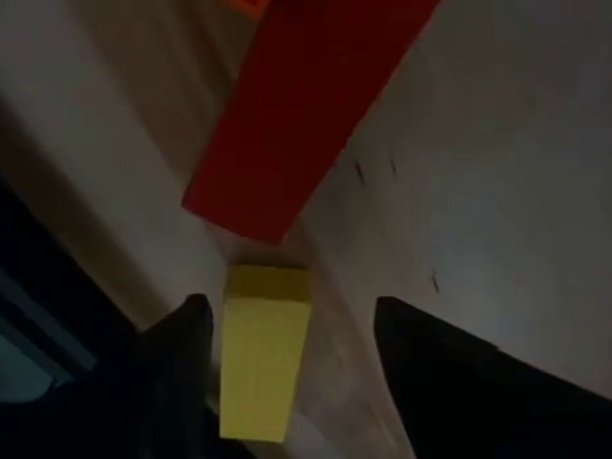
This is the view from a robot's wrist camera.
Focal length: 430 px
Fingertips: closer than 0.028 meters to the red block at (331, 44)? True or false?
False.
What offset, measured in the gripper's frame, separates the fingertips from the yellow block at (268, 296) (metres)? A rough figure will do. Reply in plain English.
Relative to the jaws and in their own frame, the yellow block at (268, 296) is 0.01 meters to the left, 0.00 meters up and 0.00 meters forward.
